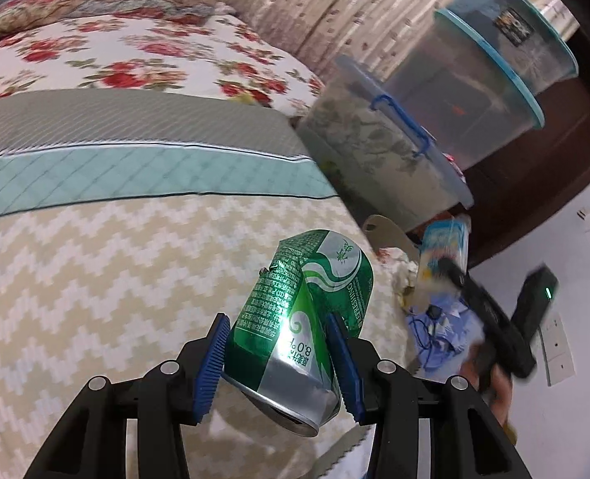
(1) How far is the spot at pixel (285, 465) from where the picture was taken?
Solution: 14.0 centimeters
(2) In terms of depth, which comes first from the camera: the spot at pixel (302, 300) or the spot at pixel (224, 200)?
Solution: The spot at pixel (302, 300)
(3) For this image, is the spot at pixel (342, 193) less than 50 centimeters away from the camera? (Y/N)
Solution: N
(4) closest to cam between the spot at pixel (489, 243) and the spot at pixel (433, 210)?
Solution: The spot at pixel (433, 210)
